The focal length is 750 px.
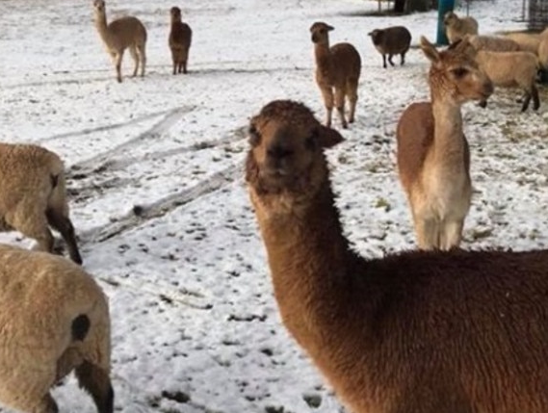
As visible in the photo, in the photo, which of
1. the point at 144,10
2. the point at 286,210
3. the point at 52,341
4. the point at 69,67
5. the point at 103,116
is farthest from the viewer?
the point at 144,10

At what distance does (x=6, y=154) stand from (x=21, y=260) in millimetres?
2606

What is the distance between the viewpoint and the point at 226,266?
278 inches

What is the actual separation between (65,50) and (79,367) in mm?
21211

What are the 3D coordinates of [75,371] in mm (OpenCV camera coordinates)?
(-1154, 958, 4367)

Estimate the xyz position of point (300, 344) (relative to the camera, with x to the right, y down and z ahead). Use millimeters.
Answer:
(121, 619, 3387)

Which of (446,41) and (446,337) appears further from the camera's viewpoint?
(446,41)

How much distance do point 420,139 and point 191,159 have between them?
4955 millimetres

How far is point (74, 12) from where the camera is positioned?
34.6m

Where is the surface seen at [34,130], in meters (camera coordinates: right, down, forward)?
(-4.12, -1.31, 12.89)

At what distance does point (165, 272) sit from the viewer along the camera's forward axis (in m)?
6.98

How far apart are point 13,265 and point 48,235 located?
2.45m

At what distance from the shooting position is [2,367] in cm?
388

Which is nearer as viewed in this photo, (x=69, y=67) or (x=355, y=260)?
(x=355, y=260)

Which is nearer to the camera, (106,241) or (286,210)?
(286,210)

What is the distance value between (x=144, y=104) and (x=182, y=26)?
4366mm

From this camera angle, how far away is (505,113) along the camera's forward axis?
42.0 feet

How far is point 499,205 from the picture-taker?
843 centimetres

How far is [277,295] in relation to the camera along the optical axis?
3.31 meters

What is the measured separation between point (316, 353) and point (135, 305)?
3.28 m

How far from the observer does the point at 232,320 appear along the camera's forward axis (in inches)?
238

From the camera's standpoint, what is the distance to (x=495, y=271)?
11.1ft

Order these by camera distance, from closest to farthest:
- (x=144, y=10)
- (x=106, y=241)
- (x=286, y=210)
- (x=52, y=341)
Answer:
(x=286, y=210), (x=52, y=341), (x=106, y=241), (x=144, y=10)
